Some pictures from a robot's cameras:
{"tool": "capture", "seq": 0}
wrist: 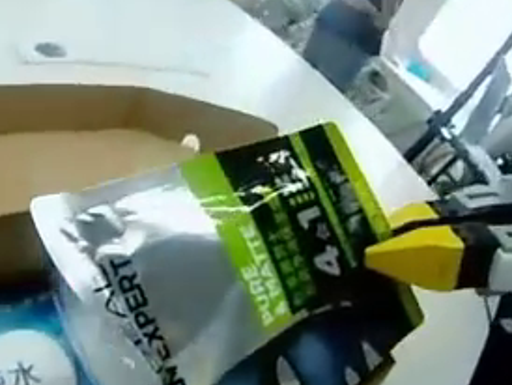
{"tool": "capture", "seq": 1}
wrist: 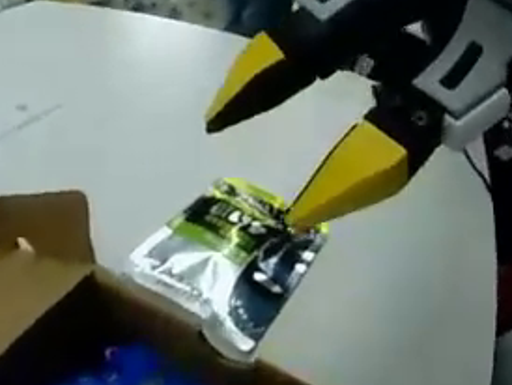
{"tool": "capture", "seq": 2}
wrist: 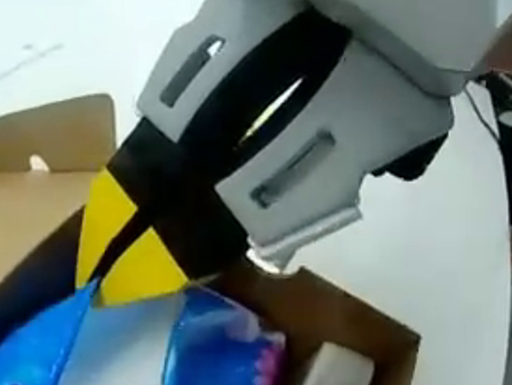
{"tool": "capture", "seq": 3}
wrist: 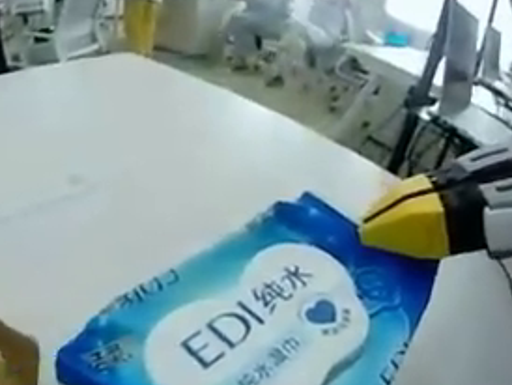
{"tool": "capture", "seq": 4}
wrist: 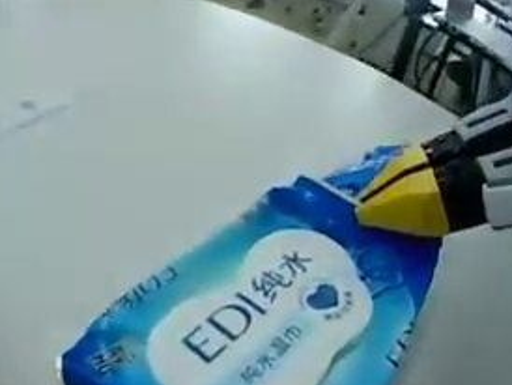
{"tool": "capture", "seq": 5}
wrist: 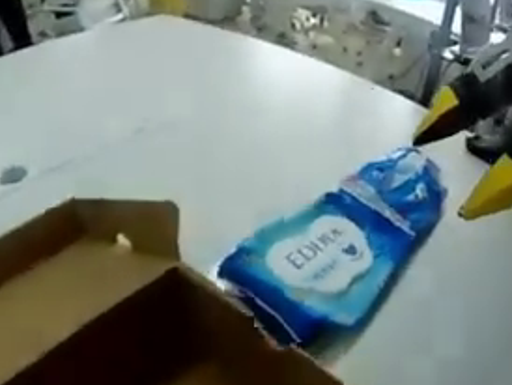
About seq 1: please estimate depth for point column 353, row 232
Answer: 37.4 centimetres
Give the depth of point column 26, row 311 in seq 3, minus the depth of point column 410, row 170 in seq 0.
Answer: -51.5 centimetres
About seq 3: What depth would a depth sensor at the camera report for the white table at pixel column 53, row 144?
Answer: 56.6 centimetres
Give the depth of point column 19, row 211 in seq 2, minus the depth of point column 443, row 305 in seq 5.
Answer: -18.7 centimetres
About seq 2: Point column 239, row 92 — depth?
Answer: 11.6 centimetres
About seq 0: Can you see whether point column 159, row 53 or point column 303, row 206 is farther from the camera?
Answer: Point column 159, row 53
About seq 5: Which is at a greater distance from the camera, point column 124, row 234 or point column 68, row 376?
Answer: Point column 124, row 234
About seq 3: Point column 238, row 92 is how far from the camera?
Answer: 336.0 centimetres
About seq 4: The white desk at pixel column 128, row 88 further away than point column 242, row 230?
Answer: Yes
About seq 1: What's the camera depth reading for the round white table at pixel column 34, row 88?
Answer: 49.3 centimetres
